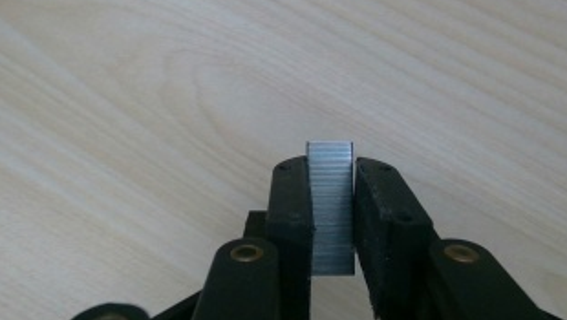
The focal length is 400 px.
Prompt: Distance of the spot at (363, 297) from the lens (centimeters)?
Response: I'd say 14.4cm.

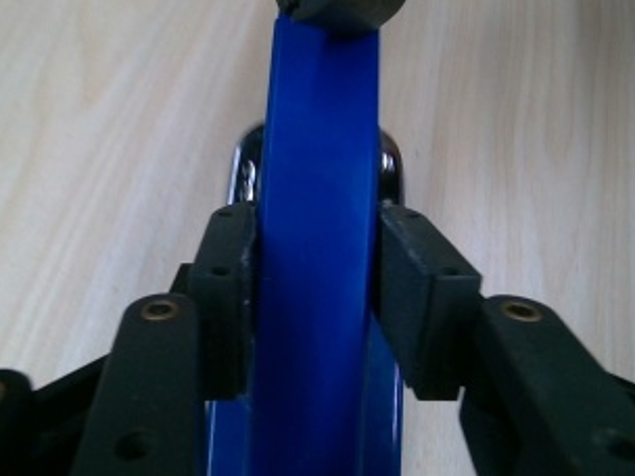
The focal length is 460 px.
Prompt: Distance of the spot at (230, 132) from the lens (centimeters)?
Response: I'd say 16.9cm.

